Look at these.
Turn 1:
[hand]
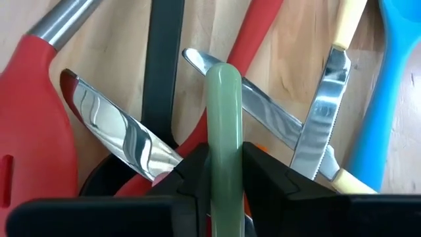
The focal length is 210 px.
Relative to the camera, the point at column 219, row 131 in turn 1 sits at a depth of 96 millimeters.
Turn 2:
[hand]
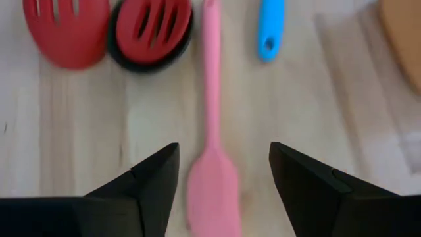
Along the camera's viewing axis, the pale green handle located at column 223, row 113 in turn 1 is 96 millimeters out.
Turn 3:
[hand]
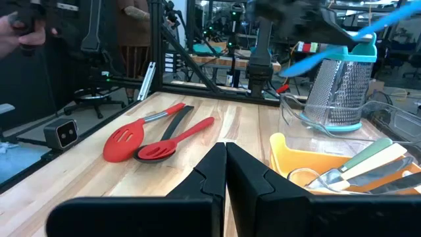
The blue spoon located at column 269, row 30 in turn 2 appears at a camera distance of 181 millimeters.
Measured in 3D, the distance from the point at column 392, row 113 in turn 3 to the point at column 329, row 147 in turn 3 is 269 millimeters.
